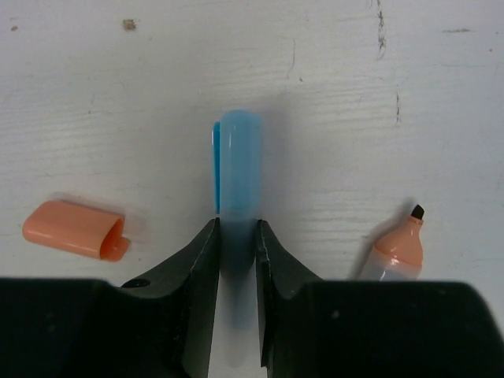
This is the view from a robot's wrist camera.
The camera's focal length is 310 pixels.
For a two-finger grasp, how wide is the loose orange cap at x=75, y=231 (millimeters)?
I'd put it at 23 mm.
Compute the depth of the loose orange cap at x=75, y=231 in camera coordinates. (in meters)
Looks like 0.143 m.
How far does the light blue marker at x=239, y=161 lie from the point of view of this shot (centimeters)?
Close to 13.0 cm.
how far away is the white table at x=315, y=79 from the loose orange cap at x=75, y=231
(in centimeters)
My estimate is 13.0 cm.
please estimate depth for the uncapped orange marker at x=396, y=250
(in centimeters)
Roughly 13.9 cm.
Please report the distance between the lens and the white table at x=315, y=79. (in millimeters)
Its depth is about 138 mm.
